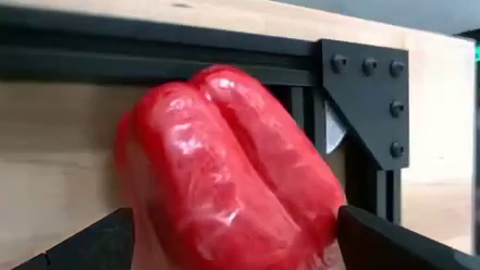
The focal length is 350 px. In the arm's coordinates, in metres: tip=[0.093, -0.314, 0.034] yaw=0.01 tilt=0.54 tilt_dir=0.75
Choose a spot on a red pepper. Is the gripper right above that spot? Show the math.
Red pepper: at (226, 199)
Going straight down, the gripper lands at: (241, 219)
Gap right in the picture ≈ -0.011 m
Gap up in the picture ≈ 0.008 m
Picture right, in the arm's axes = (cos(yaw), sin(yaw)) = (cos(0.01), sin(0.01)) = (1.000, 0.010)
Picture up, in the arm's axes = (-sin(yaw), cos(yaw)) = (-0.010, 1.000)
Move = gap right * picture right + gap up * picture up = -0.011 * (1.000, 0.010) + 0.008 * (-0.010, 1.000) = (-0.011, 0.008) m
New position = tip + move = (0.093, -0.314) + (-0.011, 0.008) = (0.082, -0.306) m
Length of the move = sqrt((-0.011)^2 + 0.008^2) = 0.014 m
Lined up (within 0.02 m)? 0.014 < 0.02, so yes
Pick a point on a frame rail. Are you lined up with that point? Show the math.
Frame rail: at (93, 57)
Going straight down, the gripper lands at: (241, 219)
Gap right in the picture ≈ -0.040 m
Gap up in the picture ≈ 0.054 m
Picture right, in the arm's axes = (cos(yaw), sin(yaw)) = (cos(0.01), sin(0.01)) = (1.000, 0.010)
Picture up, in the arm's axes = (-sin(yaw), cos(yaw)) = (-0.010, 1.000)
Move = gap right * picture right + gap up * picture up = -0.040 * (1.000, 0.010) + 0.054 * (-0.010, 1.000) = (-0.041, 0.054) m
New position = tip + move = (0.093, -0.314) + (-0.041, 0.054) = (0.052, -0.260) m
Length of the move = sqrt((-0.041)^2 + 0.054^2) = 0.068 m
Lined up (within 0.02 m)? 0.068 >= 0.02, so no
